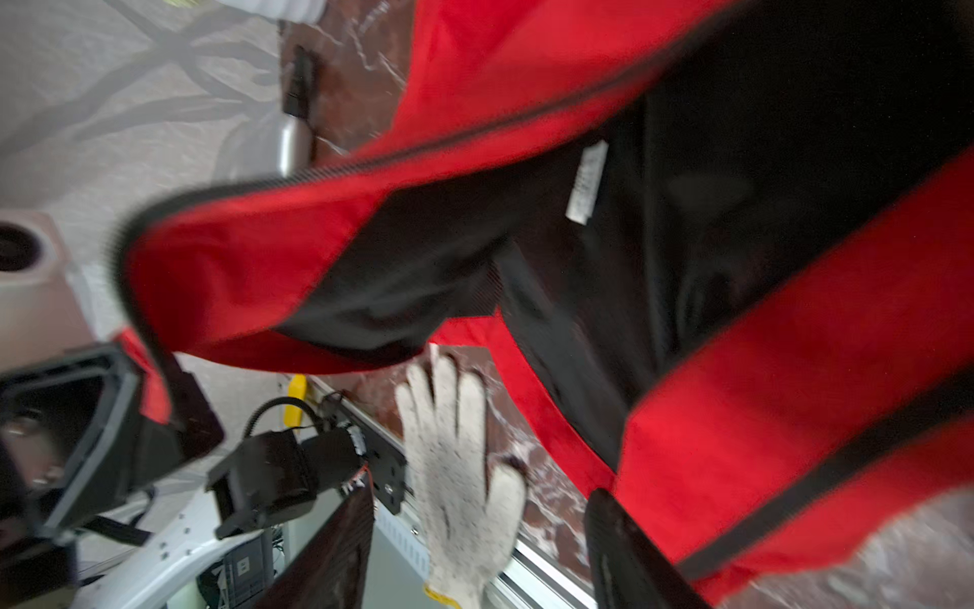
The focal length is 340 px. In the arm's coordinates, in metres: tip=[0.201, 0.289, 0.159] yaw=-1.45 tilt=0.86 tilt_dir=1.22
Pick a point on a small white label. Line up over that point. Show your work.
Small white label: at (587, 179)
Going straight down, the gripper lands at: (639, 388)
Offset right in the picture ≈ -0.033 m
Offset up in the picture ≈ 0.106 m
Picture right, in the arm's axes = (cos(yaw), sin(yaw)) = (cos(-1.45), sin(-1.45)) = (0.121, -0.993)
Picture up, in the arm's axes = (-sin(yaw), cos(yaw)) = (0.993, 0.121)
Move = offset right × picture right + offset up × picture up = -0.033 × (0.121, -0.993) + 0.106 × (0.993, 0.121) = (0.101, 0.046) m
Target = tip + move = (0.201, 0.289) + (0.101, 0.046) = (0.302, 0.335) m
Length of the move = √(0.101² + 0.046²) = 0.111 m
Lined up before moving (within 0.02 m)? 0.111 ≥ 0.02, so no
